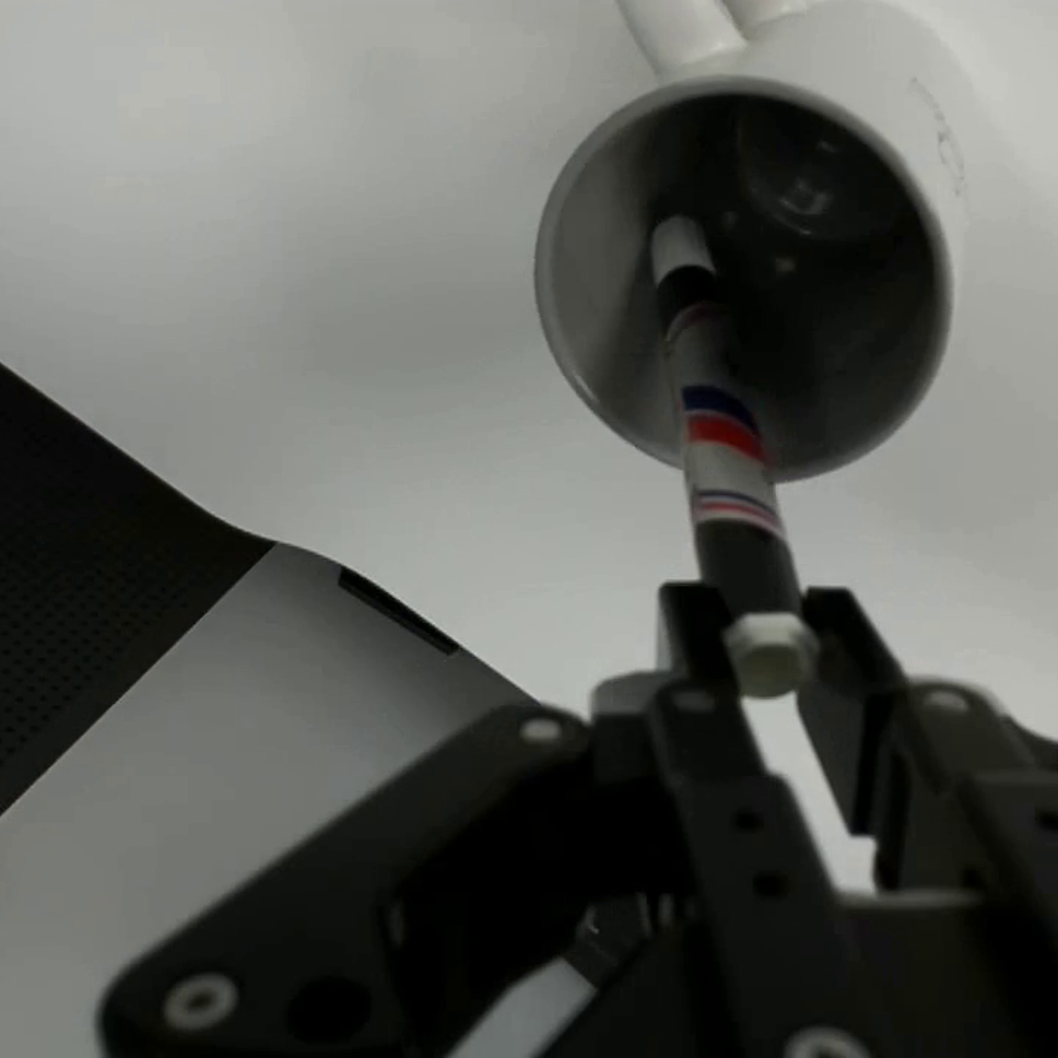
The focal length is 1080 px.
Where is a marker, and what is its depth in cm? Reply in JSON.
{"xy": [744, 556], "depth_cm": 16.4}
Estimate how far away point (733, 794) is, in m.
0.10
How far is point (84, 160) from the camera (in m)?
0.42
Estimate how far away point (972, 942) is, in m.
0.09
